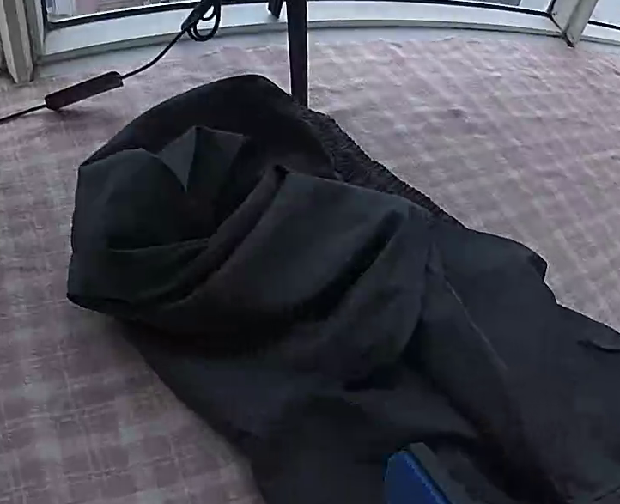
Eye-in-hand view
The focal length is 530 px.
> how far away is the pink checked cover located at <4, 397> from the camera in this shot
(Unit: inches)
10.5 inches
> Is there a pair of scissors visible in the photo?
No, there are no scissors visible.
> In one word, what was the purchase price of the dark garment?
Unknown.
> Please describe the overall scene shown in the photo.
A crumpled dark garment with a gathered, elastic-looking edge lies on a pink checked cloth. Behind it are a thin dark upright pole, a black cable with an inline unit, and the lower part of a window frame. A blue object juts into view at the bottom edge.
